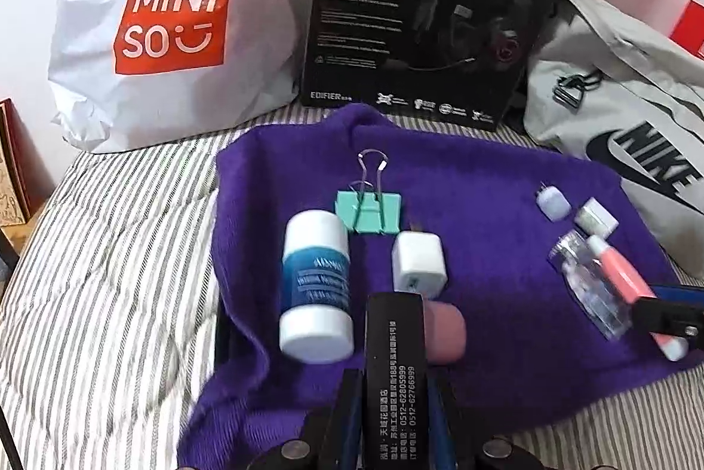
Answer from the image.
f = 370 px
Which of the white jar at 314,323 or the teal binder clip at 367,212 could the wrist camera touch with a shorter straight move?
[A] the white jar
[B] the teal binder clip
Answer:
[A] the white jar
If you rotated this photo by 180 degrees, would the teal binder clip at 367,212 be the lower of the two, compared with the white jar at 314,323?
[A] yes
[B] no
Answer:
[A] yes
